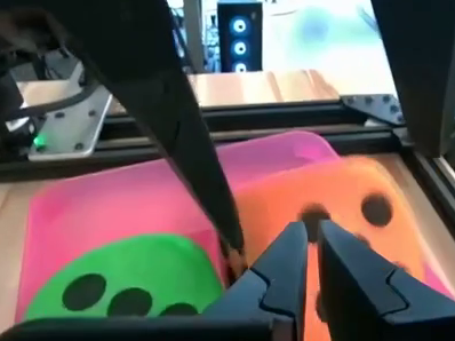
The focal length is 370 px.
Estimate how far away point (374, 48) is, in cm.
266.6
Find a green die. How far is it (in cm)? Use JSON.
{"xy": [130, 284], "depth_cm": 15.5}
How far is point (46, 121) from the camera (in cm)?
34.1
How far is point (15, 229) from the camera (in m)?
0.279
